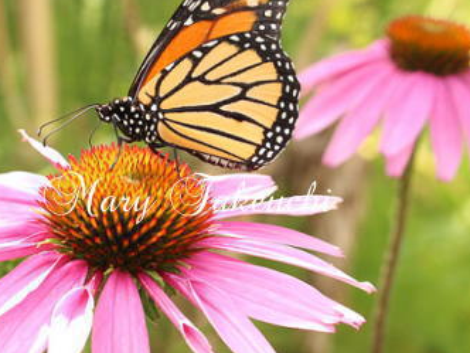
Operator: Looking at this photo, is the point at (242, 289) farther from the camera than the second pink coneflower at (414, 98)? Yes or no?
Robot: no
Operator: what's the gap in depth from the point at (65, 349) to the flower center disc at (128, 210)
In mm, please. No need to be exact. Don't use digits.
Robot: thirty-four millimetres
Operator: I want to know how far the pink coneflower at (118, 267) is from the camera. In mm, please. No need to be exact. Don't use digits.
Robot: two hundred fifty-five millimetres
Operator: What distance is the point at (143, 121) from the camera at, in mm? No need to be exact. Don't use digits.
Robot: three hundred twenty-one millimetres
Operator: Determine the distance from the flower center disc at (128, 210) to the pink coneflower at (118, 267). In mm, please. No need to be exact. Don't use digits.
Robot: twelve millimetres
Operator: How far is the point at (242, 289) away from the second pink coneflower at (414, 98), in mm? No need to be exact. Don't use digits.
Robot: one hundred fourteen millimetres
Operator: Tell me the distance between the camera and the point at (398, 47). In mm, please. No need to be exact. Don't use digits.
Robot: three hundred fifty-nine millimetres
